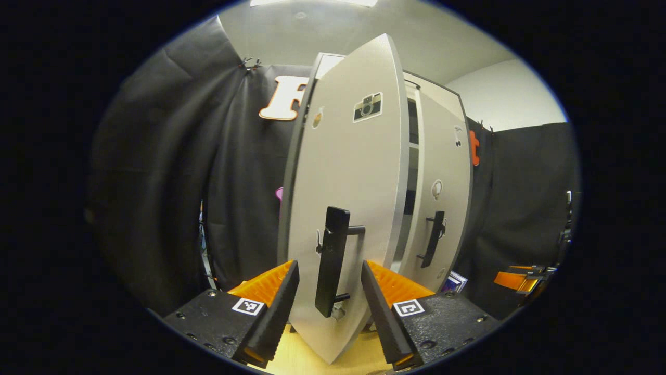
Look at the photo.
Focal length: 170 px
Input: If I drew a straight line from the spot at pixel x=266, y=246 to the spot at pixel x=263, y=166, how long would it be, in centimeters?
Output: 38.0 centimeters
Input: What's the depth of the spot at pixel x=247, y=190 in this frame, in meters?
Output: 0.601 meters
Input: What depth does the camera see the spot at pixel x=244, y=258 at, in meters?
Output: 0.621 meters
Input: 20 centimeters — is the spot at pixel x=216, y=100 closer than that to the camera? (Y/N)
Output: N
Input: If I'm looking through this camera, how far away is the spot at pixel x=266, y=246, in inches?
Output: 25.3 inches
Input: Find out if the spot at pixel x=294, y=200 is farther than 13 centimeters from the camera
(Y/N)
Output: Y
